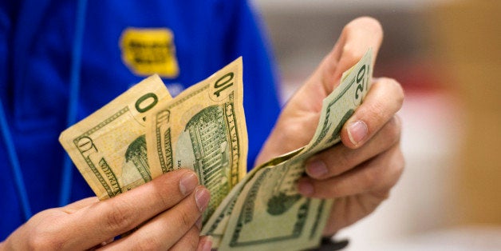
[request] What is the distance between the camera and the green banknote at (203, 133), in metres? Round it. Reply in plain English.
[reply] From where the picture was taken, the green banknote at (203, 133) is about 0.54 metres away.
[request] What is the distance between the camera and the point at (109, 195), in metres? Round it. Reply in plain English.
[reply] From where the picture was taken, the point at (109, 195) is about 0.53 metres away.
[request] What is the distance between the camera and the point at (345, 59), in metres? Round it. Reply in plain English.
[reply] From where the picture was taken, the point at (345, 59) is about 0.59 metres away.
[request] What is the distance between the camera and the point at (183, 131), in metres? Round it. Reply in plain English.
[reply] From where the picture was taken, the point at (183, 131) is about 0.54 metres away.
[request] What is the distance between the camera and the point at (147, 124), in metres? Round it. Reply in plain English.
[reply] From where the picture was taken, the point at (147, 124) is about 0.52 metres away.
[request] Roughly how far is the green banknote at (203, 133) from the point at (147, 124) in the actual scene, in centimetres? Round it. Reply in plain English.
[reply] The distance from the green banknote at (203, 133) to the point at (147, 124) is 4 centimetres.
